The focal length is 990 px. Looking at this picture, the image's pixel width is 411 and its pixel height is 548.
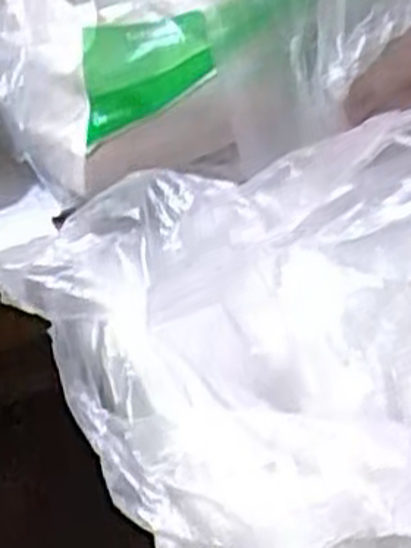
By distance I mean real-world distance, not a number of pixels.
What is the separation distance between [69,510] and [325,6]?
0.735 meters

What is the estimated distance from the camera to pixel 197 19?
0.561m

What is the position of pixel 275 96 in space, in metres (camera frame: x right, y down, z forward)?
(0.043, -0.109, 0.616)

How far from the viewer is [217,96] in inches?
23.61

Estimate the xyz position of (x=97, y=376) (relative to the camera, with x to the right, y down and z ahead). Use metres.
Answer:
(-0.059, 0.056, 0.534)

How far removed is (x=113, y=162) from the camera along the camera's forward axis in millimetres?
615

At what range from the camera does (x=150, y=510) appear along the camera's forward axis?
1.486 feet

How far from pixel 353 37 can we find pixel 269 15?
4.9 centimetres

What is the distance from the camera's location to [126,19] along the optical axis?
22.36 inches

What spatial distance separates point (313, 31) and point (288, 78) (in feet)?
0.125

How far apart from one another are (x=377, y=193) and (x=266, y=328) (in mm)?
90

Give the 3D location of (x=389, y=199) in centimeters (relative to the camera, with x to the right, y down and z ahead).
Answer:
(9.2, -3.7, 49.9)

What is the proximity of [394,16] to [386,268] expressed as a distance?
0.166 m

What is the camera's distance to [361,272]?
1.640ft

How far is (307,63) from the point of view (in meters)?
0.579

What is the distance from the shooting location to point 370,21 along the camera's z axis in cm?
57.3

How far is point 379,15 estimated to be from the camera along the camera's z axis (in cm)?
57.3
